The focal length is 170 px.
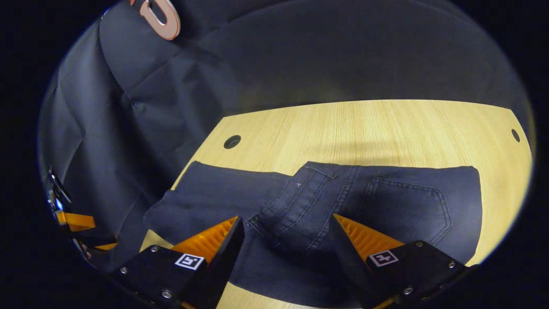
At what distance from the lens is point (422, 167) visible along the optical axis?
17.9 cm

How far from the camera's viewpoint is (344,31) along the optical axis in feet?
0.69

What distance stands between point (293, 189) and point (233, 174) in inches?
5.54

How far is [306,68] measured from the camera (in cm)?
32.0

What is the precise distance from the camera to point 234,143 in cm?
42.3

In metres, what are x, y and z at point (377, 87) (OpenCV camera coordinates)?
(0.239, -0.176, 0.303)

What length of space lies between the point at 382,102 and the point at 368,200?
29.4cm

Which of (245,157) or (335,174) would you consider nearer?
(335,174)

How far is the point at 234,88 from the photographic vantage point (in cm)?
43.3

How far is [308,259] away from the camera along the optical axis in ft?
0.49

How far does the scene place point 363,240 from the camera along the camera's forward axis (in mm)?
92

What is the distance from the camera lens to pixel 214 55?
1.103ft

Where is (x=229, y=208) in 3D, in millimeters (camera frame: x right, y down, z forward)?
(-75, 102, 256)

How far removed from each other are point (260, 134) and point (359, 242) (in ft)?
1.18

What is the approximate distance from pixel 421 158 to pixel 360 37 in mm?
277

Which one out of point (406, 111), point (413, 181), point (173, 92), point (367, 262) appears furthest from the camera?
point (173, 92)

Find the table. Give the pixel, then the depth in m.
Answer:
[364,124], 0.305 m

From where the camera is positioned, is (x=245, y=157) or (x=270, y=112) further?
(x=270, y=112)
